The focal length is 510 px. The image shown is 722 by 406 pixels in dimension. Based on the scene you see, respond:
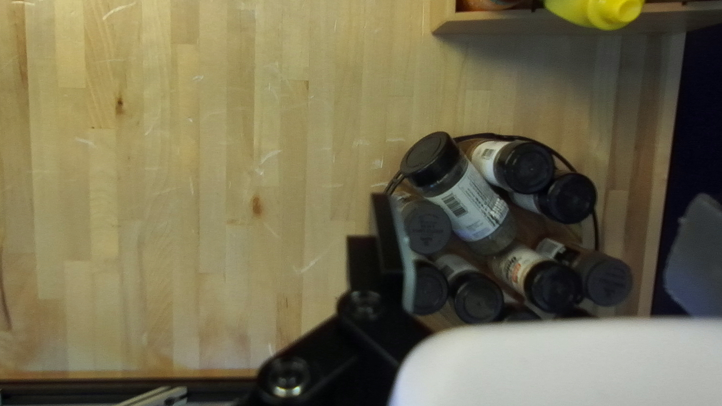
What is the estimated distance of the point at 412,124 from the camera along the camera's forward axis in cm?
55.0

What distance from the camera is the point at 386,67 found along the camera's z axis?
538 mm

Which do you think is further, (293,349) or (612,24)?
(612,24)

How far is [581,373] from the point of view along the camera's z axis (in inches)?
2.89

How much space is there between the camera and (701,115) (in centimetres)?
75.2

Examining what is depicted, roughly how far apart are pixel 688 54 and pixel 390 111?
52.5cm

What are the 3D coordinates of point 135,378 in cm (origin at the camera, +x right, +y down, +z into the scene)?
(-25.1, 19.6, 55.0)

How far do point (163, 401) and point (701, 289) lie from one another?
0.517 m

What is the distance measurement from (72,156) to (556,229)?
19.91 inches

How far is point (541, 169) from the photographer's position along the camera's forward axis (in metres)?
0.432

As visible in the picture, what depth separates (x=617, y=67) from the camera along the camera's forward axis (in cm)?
56.8

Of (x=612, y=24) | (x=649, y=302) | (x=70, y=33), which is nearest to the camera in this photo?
(x=612, y=24)

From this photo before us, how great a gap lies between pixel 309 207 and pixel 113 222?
209mm

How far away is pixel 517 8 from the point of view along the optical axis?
18.08 inches

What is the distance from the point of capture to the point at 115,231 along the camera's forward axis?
1.730 ft

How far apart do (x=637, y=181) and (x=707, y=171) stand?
0.225 metres

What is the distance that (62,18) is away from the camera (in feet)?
1.614

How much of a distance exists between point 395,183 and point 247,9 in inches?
9.22

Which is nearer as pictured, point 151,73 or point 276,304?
point 151,73

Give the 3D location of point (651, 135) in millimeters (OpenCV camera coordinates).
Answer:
(323, -75, 583)

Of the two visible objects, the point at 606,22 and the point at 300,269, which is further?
the point at 300,269

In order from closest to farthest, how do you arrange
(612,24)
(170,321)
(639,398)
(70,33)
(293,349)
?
(639,398) → (293,349) → (612,24) → (70,33) → (170,321)

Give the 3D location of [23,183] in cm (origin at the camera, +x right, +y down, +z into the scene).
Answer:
(-35.0, -2.1, 50.9)
